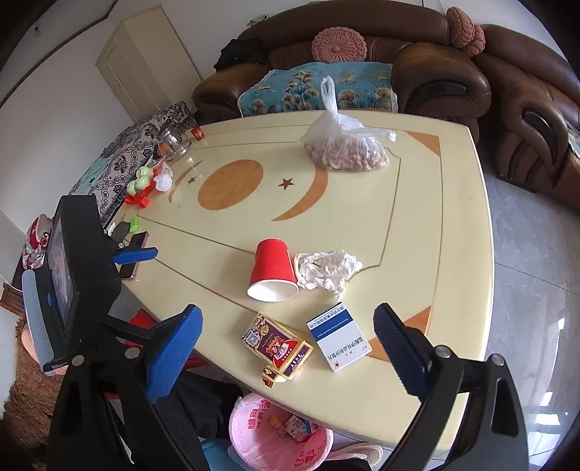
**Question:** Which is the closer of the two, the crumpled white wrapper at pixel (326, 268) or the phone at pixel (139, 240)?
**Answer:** Should be the crumpled white wrapper.

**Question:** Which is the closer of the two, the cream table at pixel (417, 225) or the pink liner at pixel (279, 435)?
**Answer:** Should be the cream table.

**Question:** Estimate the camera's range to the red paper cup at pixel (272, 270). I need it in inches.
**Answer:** 12.6 inches or so.

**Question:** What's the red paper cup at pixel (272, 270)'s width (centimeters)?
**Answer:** I'd estimate 6.5 centimeters.

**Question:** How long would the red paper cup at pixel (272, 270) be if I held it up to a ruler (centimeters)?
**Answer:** I'd put the red paper cup at pixel (272, 270) at 10.2 centimeters.

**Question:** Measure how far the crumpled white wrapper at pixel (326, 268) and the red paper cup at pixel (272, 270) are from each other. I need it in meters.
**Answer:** Around 0.081 meters.

